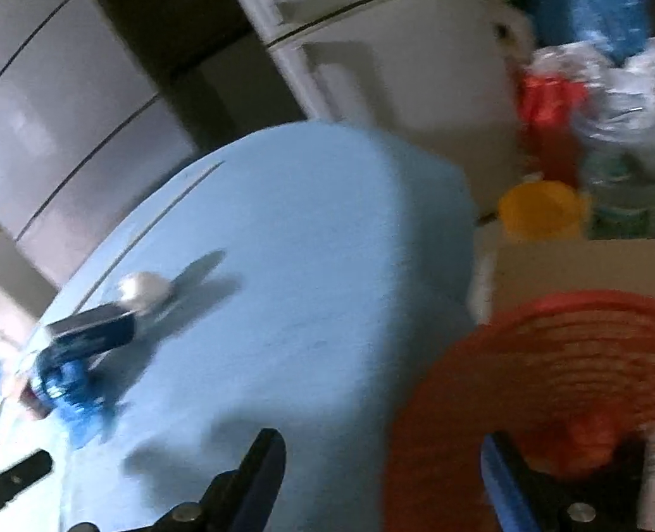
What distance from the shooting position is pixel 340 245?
283 millimetres

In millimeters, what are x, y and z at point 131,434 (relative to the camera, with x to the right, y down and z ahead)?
(-160, 123, 258)

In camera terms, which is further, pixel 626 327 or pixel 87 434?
pixel 87 434

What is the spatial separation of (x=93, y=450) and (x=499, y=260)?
472 millimetres

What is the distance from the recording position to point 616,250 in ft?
1.159

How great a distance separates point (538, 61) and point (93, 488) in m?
1.166

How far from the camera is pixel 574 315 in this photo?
21.5cm

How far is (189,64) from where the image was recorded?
1.241 m

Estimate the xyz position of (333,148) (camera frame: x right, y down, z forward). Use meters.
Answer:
(0.004, -0.134, 0.428)

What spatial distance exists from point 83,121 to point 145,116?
152 millimetres

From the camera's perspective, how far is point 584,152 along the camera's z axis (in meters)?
0.732

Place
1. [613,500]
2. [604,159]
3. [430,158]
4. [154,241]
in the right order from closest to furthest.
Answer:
[613,500] → [430,158] → [154,241] → [604,159]

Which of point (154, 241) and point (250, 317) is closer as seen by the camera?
point (250, 317)

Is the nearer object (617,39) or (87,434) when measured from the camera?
(87,434)

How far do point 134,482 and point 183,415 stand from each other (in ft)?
0.214

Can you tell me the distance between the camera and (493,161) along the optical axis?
0.971 metres

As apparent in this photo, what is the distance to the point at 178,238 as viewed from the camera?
0.479 metres

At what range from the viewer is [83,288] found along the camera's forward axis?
619 mm

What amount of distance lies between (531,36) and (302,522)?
1.315 meters

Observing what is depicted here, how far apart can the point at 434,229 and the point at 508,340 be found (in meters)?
0.103

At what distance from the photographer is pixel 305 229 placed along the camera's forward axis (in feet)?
1.059

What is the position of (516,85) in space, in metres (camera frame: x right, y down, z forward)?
(0.476, -0.506, 0.874)

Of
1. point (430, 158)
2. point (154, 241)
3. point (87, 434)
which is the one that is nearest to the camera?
point (87, 434)
